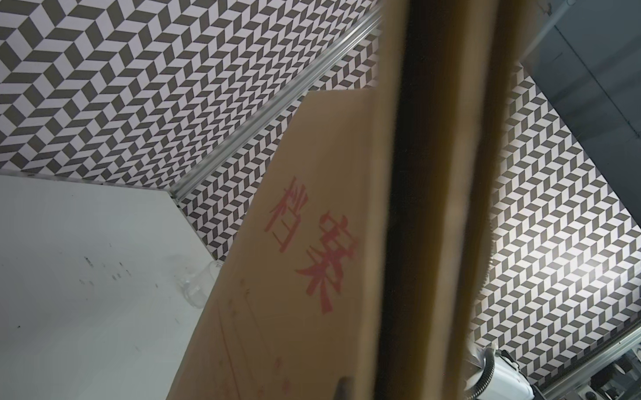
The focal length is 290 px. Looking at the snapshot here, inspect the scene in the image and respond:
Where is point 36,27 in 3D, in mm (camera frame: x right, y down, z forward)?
(-333, -189, 389)

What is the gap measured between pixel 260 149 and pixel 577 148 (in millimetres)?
808

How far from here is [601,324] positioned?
67.8cm

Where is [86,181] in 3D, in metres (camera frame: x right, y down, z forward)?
(-0.463, -0.031, 0.625)

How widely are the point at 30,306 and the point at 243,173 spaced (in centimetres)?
50.6

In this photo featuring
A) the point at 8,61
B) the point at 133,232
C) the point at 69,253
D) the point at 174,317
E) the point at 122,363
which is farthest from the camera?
the point at 133,232

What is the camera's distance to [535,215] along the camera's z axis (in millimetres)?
693

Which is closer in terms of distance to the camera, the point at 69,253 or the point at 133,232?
the point at 69,253

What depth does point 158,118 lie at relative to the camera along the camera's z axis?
2.023 ft

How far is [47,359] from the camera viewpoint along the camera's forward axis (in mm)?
375

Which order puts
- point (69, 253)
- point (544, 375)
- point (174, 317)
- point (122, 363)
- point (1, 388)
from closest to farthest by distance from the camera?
point (1, 388), point (122, 363), point (69, 253), point (174, 317), point (544, 375)

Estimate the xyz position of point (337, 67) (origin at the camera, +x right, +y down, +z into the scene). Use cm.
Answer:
(5.2, -33.1, 80.7)

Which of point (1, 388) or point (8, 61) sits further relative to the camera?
point (8, 61)

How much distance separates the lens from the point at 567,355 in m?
0.688

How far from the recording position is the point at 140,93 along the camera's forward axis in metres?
0.548

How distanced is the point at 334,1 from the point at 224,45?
26.8cm

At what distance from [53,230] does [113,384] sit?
0.246 metres

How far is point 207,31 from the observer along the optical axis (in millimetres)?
531

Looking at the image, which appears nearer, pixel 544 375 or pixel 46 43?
pixel 46 43

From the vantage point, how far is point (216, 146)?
0.820m

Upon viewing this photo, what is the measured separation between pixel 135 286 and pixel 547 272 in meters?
0.916

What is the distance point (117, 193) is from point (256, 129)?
348mm

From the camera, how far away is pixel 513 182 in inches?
27.69
